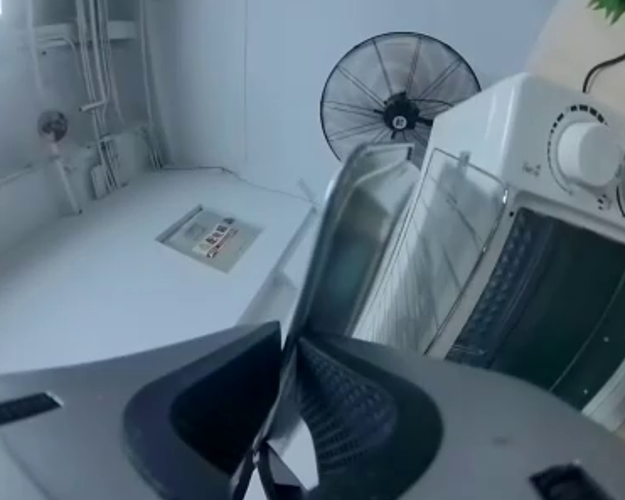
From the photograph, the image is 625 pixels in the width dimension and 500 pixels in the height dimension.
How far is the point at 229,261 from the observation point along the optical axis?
1.42 meters

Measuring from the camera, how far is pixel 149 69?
61.18 inches

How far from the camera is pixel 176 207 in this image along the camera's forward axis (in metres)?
1.69

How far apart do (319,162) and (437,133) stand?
1494 mm

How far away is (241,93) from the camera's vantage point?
1569 mm

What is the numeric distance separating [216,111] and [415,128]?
4.908 feet

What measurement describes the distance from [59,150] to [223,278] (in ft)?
4.93

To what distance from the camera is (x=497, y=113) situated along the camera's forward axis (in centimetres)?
13.3

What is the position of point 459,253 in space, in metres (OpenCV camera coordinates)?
(0.104, 0.005, 0.171)

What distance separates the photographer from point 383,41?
2.728 ft

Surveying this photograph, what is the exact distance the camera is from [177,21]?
4.161 feet

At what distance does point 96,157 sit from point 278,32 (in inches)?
66.50

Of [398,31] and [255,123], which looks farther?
[255,123]

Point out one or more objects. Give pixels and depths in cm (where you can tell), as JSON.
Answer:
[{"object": "oven", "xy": [573, 266]}, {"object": "tray", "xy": [357, 229]}, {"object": "floor fan", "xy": [396, 105], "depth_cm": 105.4}]

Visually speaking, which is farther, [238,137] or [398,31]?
[238,137]

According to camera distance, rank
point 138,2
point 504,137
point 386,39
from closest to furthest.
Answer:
point 504,137 < point 386,39 < point 138,2

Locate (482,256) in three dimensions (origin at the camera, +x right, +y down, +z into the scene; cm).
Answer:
(10.9, 0.8, 15.1)

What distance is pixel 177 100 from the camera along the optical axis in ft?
5.63
